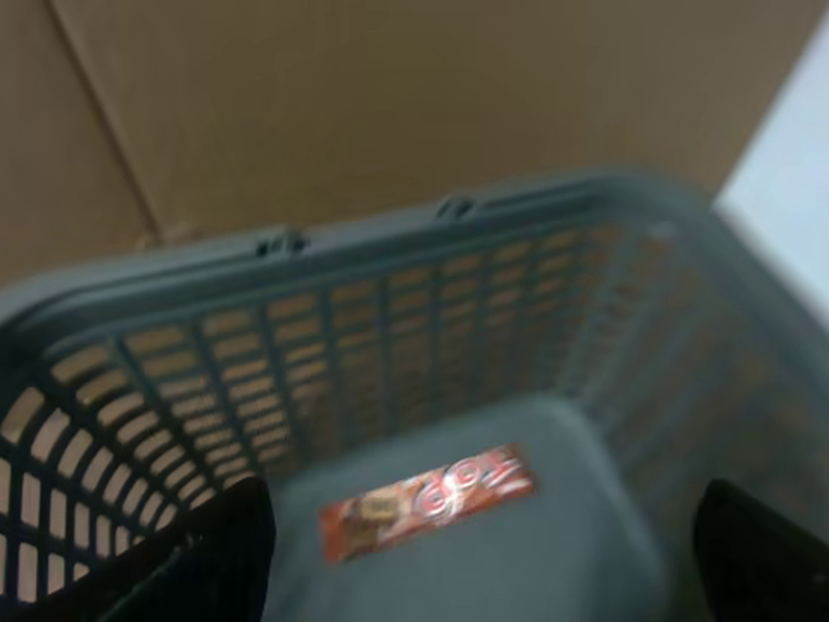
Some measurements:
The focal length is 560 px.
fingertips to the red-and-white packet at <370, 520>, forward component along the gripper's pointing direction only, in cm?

about 24.8 centimeters

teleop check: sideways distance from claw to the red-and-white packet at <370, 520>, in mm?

85 millimeters left

